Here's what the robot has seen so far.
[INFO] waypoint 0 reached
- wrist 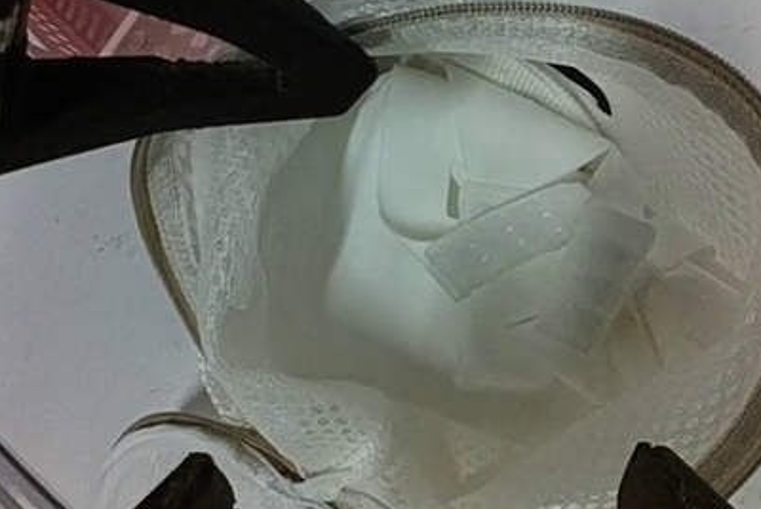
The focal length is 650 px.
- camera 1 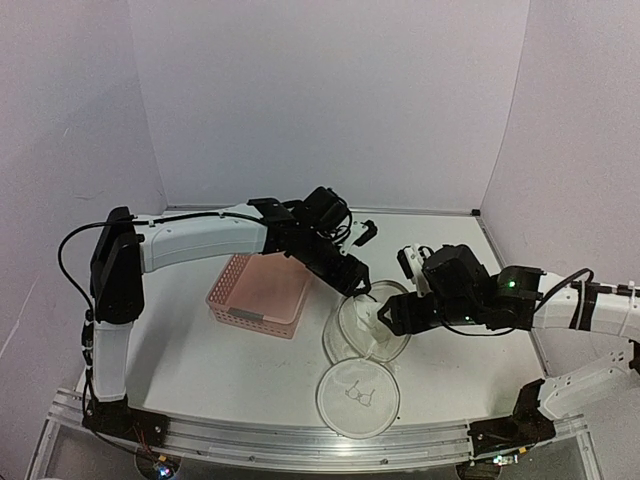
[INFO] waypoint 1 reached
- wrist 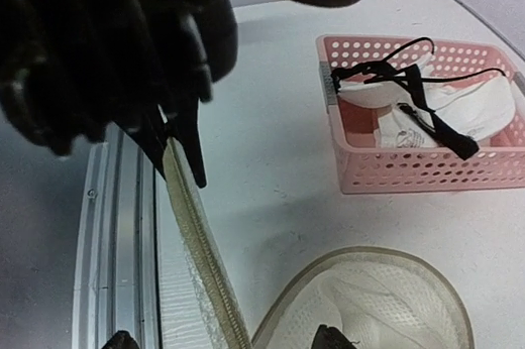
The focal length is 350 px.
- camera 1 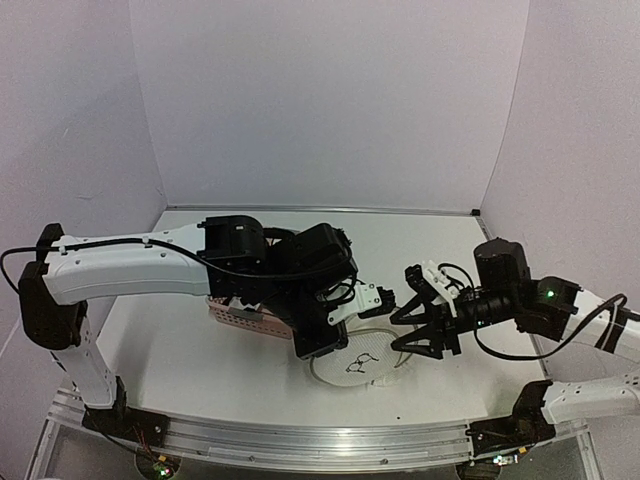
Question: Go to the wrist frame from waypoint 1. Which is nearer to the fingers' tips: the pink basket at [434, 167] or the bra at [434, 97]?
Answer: pink basket

